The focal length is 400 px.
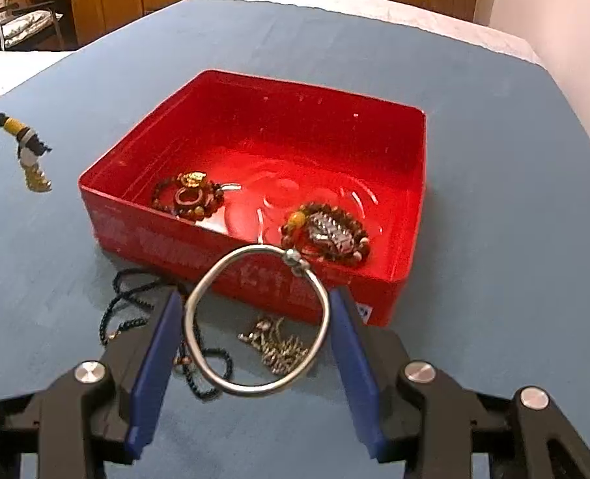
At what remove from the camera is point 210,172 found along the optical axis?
392mm

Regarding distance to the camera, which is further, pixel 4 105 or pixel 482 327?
pixel 4 105

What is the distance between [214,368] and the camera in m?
0.253

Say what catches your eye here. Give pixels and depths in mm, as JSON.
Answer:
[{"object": "red tray", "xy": [254, 191], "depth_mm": 378}]

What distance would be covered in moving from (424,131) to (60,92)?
0.526 m

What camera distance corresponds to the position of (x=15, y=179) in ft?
1.193

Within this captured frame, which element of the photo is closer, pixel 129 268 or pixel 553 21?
pixel 129 268

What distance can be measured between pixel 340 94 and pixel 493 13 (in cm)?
178.1

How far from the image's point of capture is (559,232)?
0.373 metres

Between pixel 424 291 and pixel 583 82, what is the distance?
745 millimetres

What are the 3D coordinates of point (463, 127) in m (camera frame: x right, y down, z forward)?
(0.236, -0.148, 0.503)

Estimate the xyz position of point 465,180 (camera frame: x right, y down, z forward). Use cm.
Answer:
(19.2, -6.2, 41.7)

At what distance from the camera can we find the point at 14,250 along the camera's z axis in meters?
0.298

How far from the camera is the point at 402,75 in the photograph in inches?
23.88

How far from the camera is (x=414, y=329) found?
0.936 feet

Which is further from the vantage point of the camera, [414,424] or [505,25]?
[505,25]

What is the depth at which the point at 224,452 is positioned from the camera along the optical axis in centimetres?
21.4

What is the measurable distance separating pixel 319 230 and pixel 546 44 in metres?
1.063
